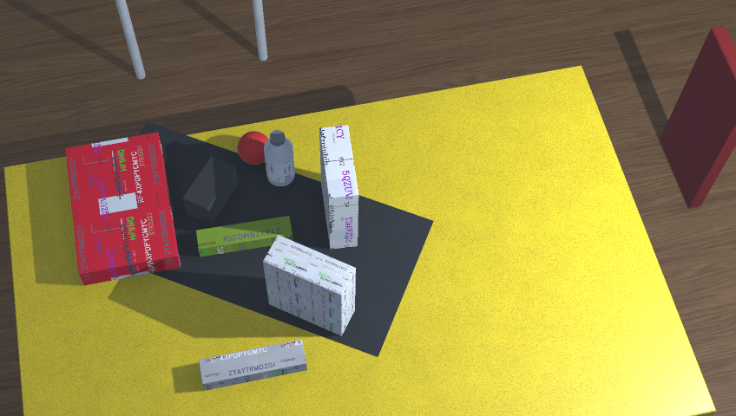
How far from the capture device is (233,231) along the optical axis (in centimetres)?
219.2

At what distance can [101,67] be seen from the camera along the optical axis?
3429 millimetres

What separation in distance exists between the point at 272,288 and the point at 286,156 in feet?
0.921

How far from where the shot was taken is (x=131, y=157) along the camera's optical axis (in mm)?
2251

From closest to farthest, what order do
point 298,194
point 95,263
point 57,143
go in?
point 95,263 < point 298,194 < point 57,143

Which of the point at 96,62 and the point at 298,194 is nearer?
the point at 298,194

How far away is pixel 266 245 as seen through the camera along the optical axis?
221.3 cm

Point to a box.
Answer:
(253,365)

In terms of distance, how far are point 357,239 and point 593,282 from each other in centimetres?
47.5

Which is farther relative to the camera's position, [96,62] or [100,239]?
[96,62]

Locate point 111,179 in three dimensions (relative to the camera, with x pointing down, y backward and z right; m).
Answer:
(-0.057, -2.224, -0.514)

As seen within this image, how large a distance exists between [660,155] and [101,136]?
5.463 feet

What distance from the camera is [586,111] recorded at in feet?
7.844

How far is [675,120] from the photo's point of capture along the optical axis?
3193mm

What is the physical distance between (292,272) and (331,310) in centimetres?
11.8

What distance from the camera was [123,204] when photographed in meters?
2.197

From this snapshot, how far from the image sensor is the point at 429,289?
2.179 m

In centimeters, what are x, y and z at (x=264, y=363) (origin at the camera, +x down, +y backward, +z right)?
(28.9, -205.9, -19.3)
